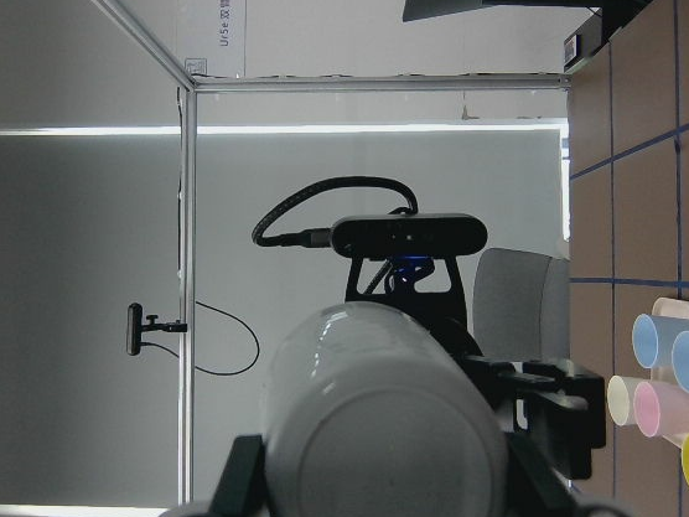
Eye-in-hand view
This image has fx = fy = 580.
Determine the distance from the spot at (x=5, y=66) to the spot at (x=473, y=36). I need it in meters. Looks like 2.173 m.
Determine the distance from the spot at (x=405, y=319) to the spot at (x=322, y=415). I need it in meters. Looks like 0.069 m.
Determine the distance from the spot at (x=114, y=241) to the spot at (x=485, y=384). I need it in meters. Looks like 2.619 m.
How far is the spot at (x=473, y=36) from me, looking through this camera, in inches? Estimated at 103.0 in.
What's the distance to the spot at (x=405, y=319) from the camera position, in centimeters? Its depth is about 19.8 cm.
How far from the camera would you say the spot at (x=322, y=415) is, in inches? Somewhere near 5.3 in.
